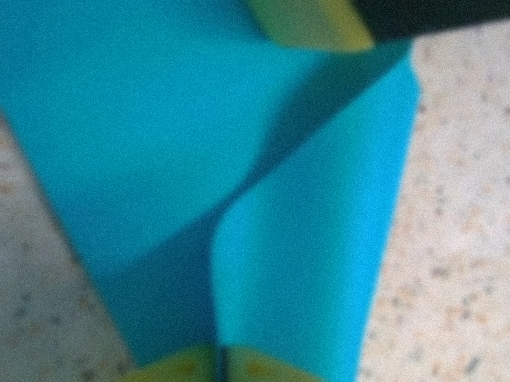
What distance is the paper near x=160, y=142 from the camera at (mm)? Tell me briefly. It's roughly 94mm from the lens.
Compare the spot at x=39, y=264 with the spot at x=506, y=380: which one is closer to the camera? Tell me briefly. The spot at x=39, y=264 is closer to the camera.
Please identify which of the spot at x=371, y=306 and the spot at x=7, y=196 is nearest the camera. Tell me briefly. The spot at x=7, y=196 is closest.
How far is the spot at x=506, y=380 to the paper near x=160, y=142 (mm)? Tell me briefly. They're about 119mm apart.
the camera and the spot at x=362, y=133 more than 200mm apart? no
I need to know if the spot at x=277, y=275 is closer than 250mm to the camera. yes
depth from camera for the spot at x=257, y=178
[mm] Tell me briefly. Roughly 102mm from the viewpoint.
